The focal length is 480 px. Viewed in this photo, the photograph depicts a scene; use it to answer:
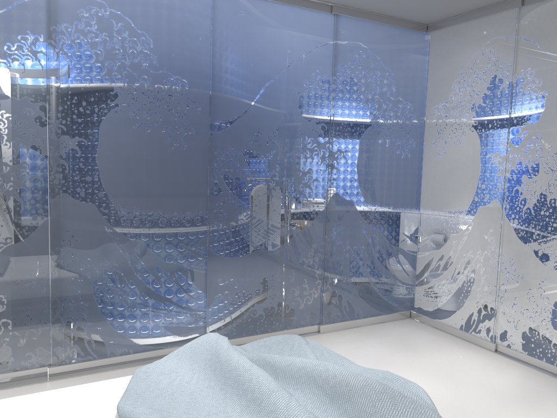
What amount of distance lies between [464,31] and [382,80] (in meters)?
0.77

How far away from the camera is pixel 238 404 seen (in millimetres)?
1965

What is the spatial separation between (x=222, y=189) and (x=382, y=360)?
5.80 feet

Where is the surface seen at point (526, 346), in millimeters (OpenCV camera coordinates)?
(1874, 1039, 3648)

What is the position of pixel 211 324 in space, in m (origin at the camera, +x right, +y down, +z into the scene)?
(-0.51, 0.88, 3.69)

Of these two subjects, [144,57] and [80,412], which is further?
[144,57]

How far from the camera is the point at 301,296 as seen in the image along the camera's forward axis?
4.06 meters

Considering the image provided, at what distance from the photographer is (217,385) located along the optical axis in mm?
2122

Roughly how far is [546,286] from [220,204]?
2458mm

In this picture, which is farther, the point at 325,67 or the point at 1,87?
the point at 325,67

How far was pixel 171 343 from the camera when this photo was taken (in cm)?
357

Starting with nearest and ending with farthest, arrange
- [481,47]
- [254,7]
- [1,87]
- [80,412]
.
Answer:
1. [80,412]
2. [1,87]
3. [254,7]
4. [481,47]

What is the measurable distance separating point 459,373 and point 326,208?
1.62 meters

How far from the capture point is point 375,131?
13.9ft

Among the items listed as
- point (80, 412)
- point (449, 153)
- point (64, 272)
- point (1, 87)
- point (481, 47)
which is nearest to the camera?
point (80, 412)

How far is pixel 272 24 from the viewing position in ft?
12.1

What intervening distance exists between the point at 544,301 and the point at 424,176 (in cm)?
149

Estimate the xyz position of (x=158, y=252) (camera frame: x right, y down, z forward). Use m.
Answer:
(-0.86, 0.31, 3.46)

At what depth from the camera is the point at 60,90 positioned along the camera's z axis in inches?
120

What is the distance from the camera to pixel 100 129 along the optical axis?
125 inches

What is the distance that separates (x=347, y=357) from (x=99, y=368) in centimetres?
180

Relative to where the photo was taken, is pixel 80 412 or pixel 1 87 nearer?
pixel 80 412

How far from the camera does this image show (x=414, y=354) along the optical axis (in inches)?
148
